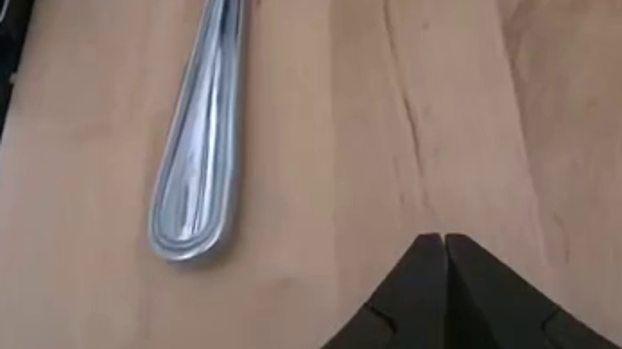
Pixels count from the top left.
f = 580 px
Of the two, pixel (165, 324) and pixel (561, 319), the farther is pixel (165, 324).
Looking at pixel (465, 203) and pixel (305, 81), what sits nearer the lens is pixel (465, 203).
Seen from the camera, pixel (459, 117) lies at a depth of 14 centimetres.
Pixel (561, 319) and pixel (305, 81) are 10 centimetres apart.
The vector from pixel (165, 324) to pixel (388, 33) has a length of 9 centimetres.
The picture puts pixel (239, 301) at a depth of 14 centimetres.
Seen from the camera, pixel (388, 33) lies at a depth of 15 centimetres.
